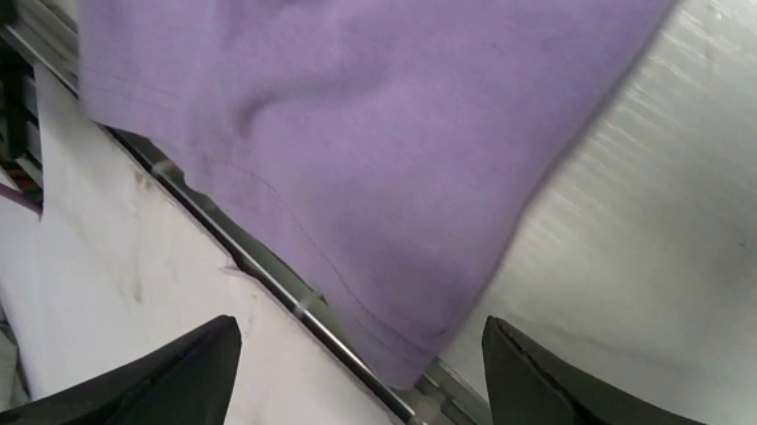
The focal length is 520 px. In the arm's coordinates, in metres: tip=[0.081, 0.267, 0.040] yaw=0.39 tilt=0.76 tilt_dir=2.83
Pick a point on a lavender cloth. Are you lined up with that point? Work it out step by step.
Lavender cloth: pixel (372, 105)
Going straight down, the gripper lands at: (402, 303)
Gap right in the image ≈ -0.018 m
Gap up in the image ≈ 0.059 m
Image right, in the arm's axes = (cos(yaw), sin(yaw)) = (cos(0.39), sin(0.39)) = (0.925, 0.380)
Image up, in the arm's axes = (-sin(yaw), cos(yaw)) = (-0.380, 0.925)
Move = gap right × image right + gap up × image up = -0.018 × (0.925, 0.380) + 0.059 × (-0.380, 0.925) = (-0.039, 0.048) m
Goal = tip + move = (0.081, 0.267) + (-0.039, 0.048) = (0.042, 0.315) m
Length of the move = √((-0.039)² + 0.048²) = 0.062 m
Lined up (within 0.02 m)? 0.062 ≥ 0.02, so no
